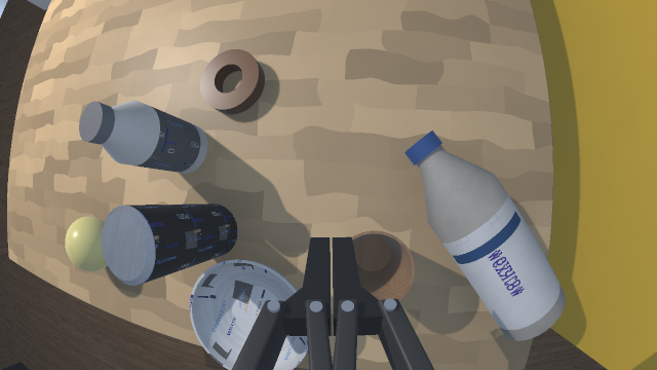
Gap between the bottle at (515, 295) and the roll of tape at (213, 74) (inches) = 6
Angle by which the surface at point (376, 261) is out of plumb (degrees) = 90
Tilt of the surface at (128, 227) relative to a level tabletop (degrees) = 0
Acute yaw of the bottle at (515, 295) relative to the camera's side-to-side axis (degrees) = 53
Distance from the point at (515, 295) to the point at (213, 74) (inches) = 13
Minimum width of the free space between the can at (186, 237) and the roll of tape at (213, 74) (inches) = 4
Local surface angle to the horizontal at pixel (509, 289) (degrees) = 26
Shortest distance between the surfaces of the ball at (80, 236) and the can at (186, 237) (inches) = 4
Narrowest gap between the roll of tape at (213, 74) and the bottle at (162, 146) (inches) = 1
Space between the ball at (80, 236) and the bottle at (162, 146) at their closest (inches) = 4
